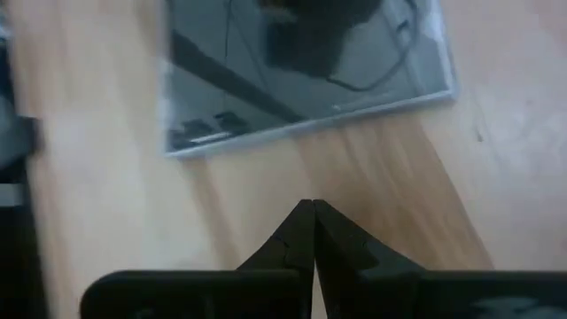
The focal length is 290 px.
### Tell me the distance from the camera to the surface at (356, 213). Give it in cm.
10.3 centimetres

### Calculate the distance from the surface at (276, 130) to the case near (301, 72). Give it in cm.
2.6 centimetres

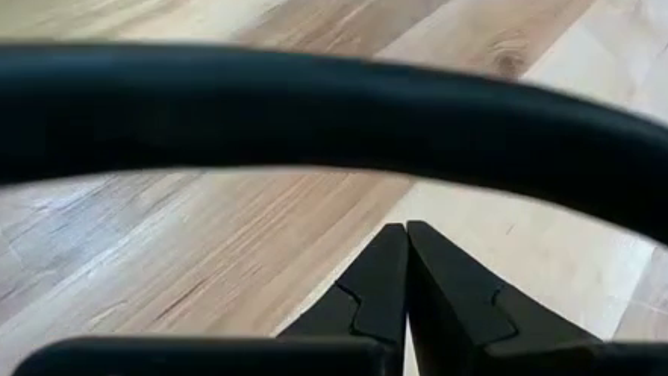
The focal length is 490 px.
### Tell me the distance from the camera to the surface at (58, 8). Give it in cm.
13.9 centimetres

### Calculate the distance from the surface at (246, 332) to the surface at (526, 266). Give it in cm.
10.1 centimetres

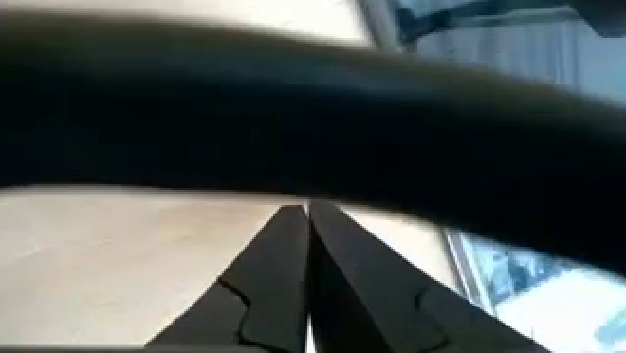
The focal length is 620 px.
### Tell me the distance from the camera to the case near (570, 57). Give it in cm.
13.8 centimetres

### Calculate the distance from the case near (570, 57) to the surface at (16, 217). Give it in cm.
11.8 centimetres

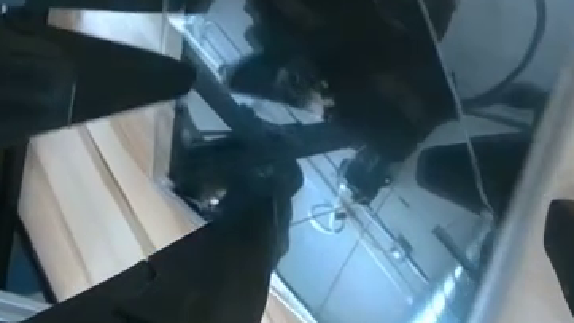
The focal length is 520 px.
### Tell me the distance from the camera to the surface at (341, 169). Give it in cm.
14.3 centimetres

### Calculate the distance from the surface at (309, 26) to the surface at (93, 228). Give it in cm.
18.9 centimetres

